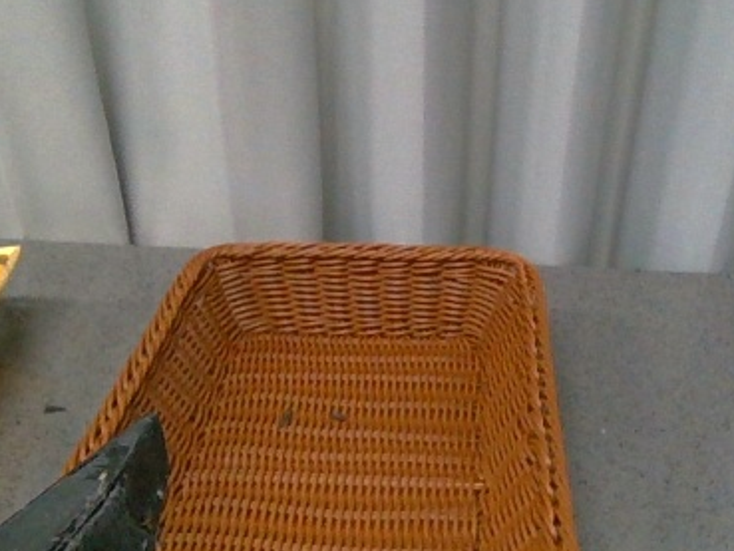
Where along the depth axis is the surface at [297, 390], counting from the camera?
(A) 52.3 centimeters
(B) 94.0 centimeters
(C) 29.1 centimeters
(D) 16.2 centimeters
A
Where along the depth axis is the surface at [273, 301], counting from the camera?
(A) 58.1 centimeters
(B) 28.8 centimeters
A
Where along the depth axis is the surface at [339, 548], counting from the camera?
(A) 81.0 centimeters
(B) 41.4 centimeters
B
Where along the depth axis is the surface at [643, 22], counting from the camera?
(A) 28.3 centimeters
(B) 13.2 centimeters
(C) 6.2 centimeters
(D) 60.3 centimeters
D
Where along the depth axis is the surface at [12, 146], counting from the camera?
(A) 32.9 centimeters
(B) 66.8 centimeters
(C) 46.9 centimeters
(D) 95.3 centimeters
B
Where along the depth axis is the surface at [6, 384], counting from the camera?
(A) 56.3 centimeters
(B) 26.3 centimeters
A
